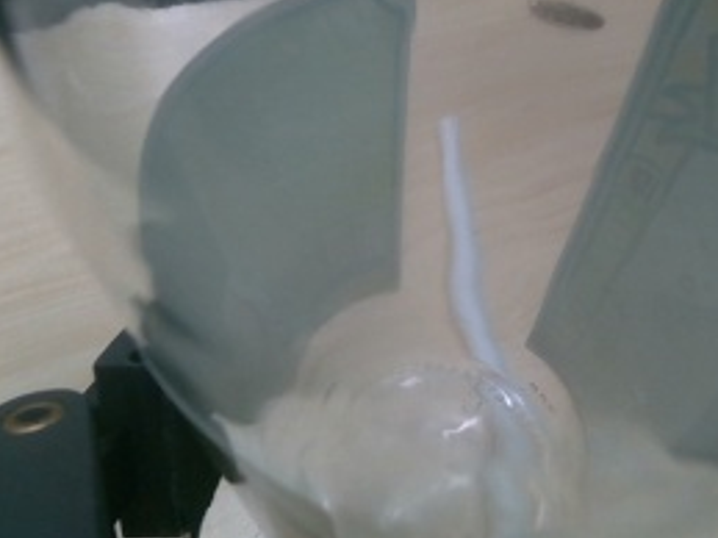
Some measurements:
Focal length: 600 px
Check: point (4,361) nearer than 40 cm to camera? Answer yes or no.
Yes
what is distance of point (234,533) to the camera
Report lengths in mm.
164 mm, roughly.
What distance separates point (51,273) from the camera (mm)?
Roughly 214 mm from the viewpoint.
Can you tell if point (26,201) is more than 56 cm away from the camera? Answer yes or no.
No
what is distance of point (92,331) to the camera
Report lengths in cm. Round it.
Estimated at 20 cm.
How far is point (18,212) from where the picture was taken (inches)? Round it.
It's roughly 9 in from the lens.
